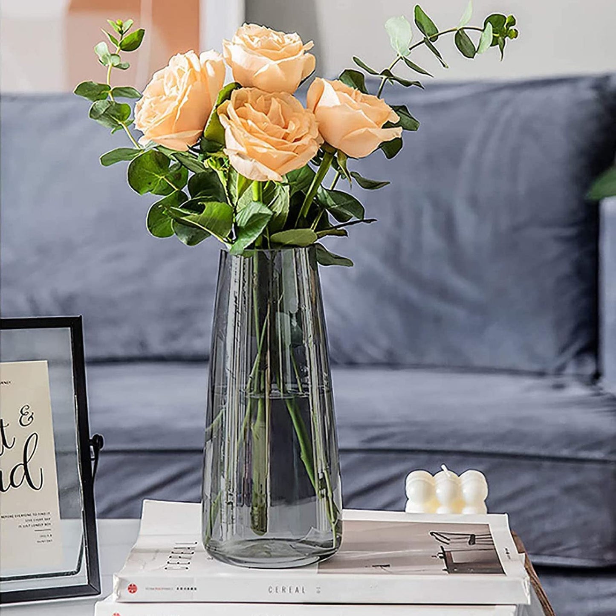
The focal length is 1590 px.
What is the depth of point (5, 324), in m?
1.18
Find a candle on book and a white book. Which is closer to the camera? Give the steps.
Candle on book: pixel (446, 492), depth ≈ 135.2 cm
White book: pixel (338, 577), depth ≈ 107.9 cm
Comparison: 107.9 < 135.2
Closer to the camera: white book
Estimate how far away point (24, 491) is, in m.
1.17
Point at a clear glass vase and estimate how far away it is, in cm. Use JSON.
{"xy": [271, 416], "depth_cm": 107.9}
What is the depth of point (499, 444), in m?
1.79
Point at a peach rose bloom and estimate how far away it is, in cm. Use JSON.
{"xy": [268, 133], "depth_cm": 102.2}
